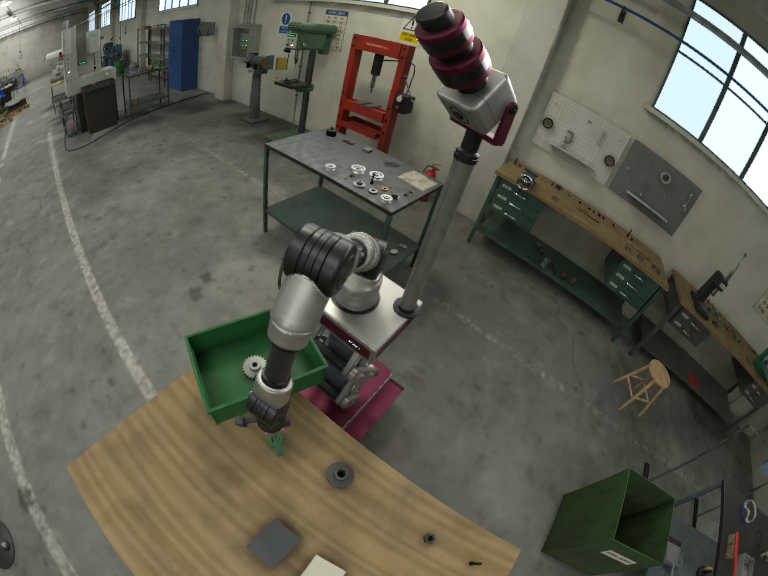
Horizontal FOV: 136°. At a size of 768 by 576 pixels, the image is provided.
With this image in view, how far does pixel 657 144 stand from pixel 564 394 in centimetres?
256.0

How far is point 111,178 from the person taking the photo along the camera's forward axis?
112.61 inches

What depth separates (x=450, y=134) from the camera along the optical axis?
3.489m

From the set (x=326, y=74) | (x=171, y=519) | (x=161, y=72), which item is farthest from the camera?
(x=161, y=72)

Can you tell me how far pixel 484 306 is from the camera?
8.915 feet

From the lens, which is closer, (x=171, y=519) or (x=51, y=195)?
(x=171, y=519)

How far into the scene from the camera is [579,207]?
2.640 meters

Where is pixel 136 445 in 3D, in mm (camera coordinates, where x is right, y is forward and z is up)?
(-738, 688, -469)

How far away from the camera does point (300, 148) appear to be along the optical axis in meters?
2.193

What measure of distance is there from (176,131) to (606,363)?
254.26 inches

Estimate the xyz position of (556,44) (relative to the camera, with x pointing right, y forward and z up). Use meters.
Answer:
(1.693, 2.233, 2.390)

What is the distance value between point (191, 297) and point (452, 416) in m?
1.998

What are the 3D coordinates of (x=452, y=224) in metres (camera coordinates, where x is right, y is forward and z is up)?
(0.768, 3.538, 0.712)

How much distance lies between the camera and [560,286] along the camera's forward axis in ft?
10.606

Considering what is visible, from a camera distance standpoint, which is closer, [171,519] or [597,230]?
[171,519]

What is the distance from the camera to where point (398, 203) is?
1904mm

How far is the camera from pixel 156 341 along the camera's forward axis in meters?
1.773

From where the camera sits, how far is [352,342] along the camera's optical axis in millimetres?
982

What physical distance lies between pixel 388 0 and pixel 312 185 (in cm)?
257.2

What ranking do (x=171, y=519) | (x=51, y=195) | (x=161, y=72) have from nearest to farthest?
(x=171, y=519), (x=51, y=195), (x=161, y=72)

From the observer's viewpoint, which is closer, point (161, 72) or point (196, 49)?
point (196, 49)

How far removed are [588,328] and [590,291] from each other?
411 mm

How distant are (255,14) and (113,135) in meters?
3.181
